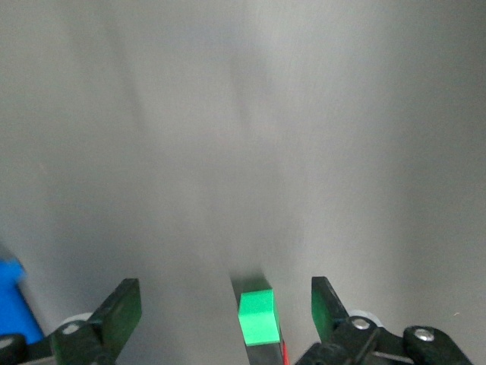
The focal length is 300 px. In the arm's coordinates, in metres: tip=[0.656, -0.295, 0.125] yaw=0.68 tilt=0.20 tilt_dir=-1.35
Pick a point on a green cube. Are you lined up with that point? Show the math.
Green cube: at (257, 315)
Where the gripper would land: (246, 213)
Error right in the image ≈ 0.012 m
Error up in the image ≈ -0.083 m
Image right, in the arm's axes = (cos(yaw), sin(yaw)) = (cos(0.68), sin(0.68)) = (0.778, 0.629)
Image up, in the arm's axes = (-sin(yaw), cos(yaw)) = (-0.629, 0.778)
Move = error right × image right + error up × image up = 0.012 × (0.778, 0.629) + (-0.083) × (-0.629, 0.778) = (0.062, -0.057) m
Target = tip + move = (0.656, -0.295) + (0.062, -0.057) = (0.718, -0.352) m
Distance to move = √(0.062² + (-0.057)²) = 0.084 m
Lined up (within 0.02 m)? 0.084 ≥ 0.02, so no
